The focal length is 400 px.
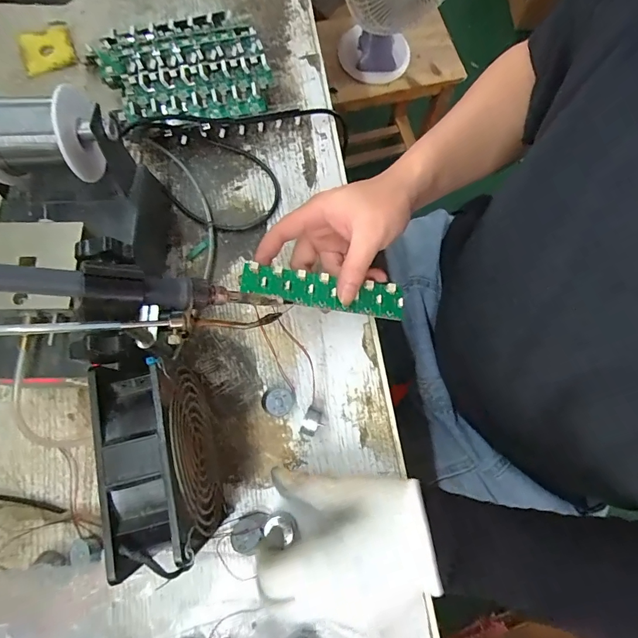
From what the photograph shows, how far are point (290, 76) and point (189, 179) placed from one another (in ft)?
0.534

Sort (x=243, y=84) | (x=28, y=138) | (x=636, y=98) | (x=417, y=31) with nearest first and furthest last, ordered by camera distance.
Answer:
(x=636, y=98)
(x=28, y=138)
(x=243, y=84)
(x=417, y=31)

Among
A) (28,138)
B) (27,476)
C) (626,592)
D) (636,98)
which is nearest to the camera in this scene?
(636,98)

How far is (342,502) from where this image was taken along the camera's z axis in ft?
0.882

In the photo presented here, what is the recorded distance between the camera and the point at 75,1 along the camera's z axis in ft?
1.511

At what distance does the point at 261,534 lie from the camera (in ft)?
1.002

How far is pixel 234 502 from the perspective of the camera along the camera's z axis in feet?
1.078

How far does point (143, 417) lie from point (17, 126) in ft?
0.739

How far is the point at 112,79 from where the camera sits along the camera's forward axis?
39.9 cm

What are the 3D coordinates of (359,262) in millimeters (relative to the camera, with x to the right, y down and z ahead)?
(32, -46, 317)

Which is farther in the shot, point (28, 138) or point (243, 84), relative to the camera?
point (243, 84)

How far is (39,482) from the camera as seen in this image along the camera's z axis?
331 millimetres

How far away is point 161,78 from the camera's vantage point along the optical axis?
1.244 feet

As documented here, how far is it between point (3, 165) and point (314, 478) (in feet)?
1.056

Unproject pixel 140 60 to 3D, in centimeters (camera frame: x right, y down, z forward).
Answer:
(-17.1, -24.9, 38.1)

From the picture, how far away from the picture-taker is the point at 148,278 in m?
0.233

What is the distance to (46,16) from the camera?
1.480 ft

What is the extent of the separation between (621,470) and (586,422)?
0.120 ft

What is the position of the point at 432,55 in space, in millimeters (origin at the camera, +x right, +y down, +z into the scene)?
(236, -550, 822)

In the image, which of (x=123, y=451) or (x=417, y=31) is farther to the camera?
(x=417, y=31)

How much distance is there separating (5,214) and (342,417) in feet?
1.067

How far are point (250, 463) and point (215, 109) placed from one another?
336 mm
